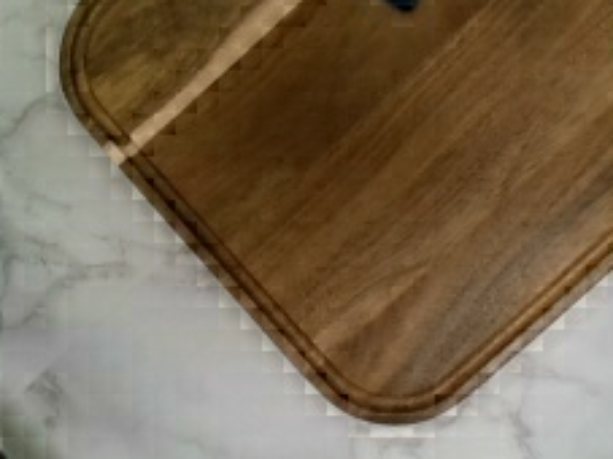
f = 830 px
* **the spot at (598, 454) distance from lens:** 44.0 cm
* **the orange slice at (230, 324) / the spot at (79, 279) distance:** not in this picture
* **the dark walnut tray at (463, 168) camera range:** 44.6 cm
* **viewer distance to the spot at (554, 76):** 44.1 cm
